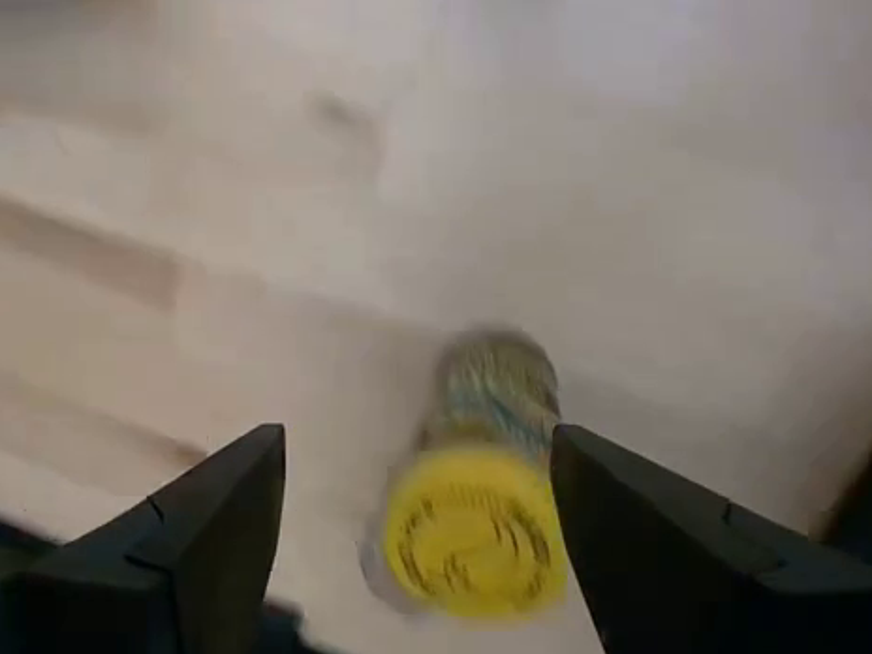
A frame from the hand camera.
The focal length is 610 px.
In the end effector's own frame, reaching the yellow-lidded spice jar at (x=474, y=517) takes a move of 1.7 cm to the right, 3.7 cm down and 2.8 cm forward.
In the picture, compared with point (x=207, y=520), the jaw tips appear higher.
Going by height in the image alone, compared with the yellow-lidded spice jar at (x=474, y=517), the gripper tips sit higher.
